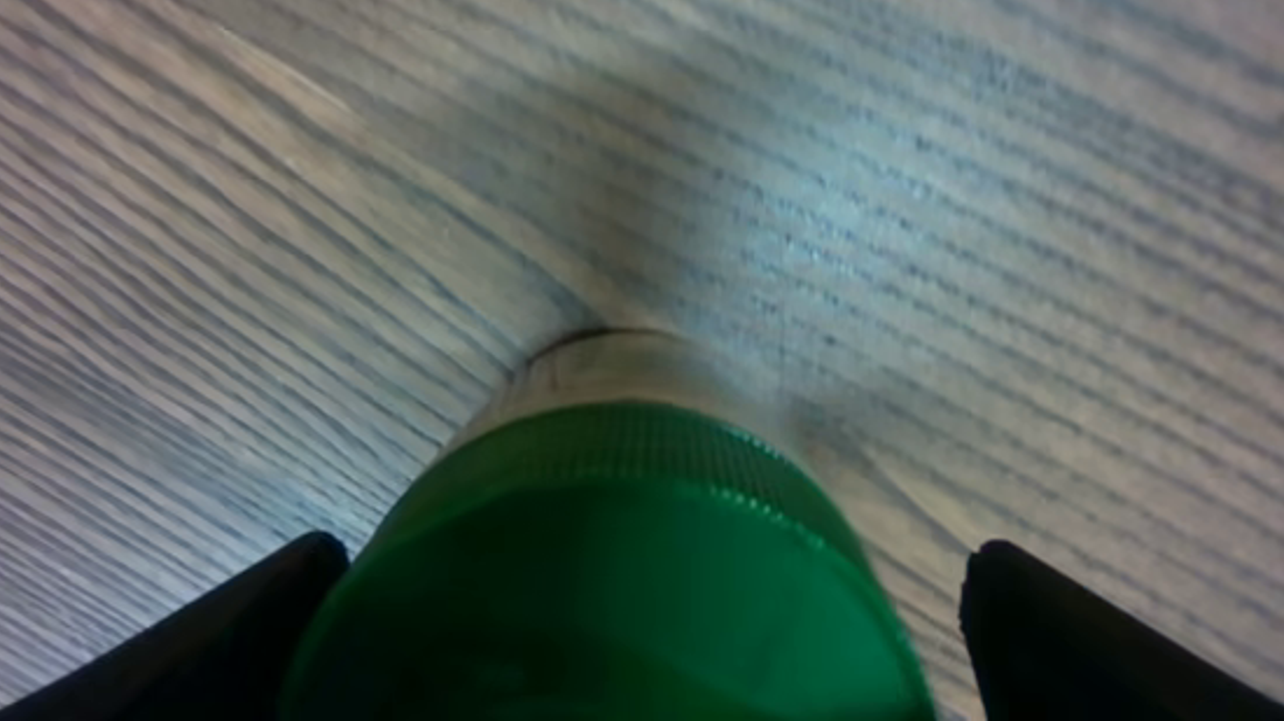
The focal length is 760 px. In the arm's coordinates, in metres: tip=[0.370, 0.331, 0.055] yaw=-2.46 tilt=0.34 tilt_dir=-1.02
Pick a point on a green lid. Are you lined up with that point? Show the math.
Green lid: pixel (612, 570)
Where the gripper would land: (664, 575)
Offset right in the image: about -0.006 m
Offset up in the image: about 0.012 m
Image right, in the arm's axes = (cos(yaw), sin(yaw)) = (cos(-2.46), sin(-2.46)) = (-0.777, -0.630)
Image up, in the arm's axes = (-sin(yaw), cos(yaw)) = (0.630, -0.777)
Move = offset right * image right + offset up * image up = -0.006 * (-0.777, -0.630) + 0.012 * (0.630, -0.777) = (0.012, -0.006) m
Target = tip + move = (0.370, 0.331) + (0.012, -0.006) = (0.382, 0.325) m
Distance to move = sqrt(0.012^2 + (-0.006)^2) = 0.013 m
Lined up (within 0.02 m)? 0.013 < 0.02, so yes
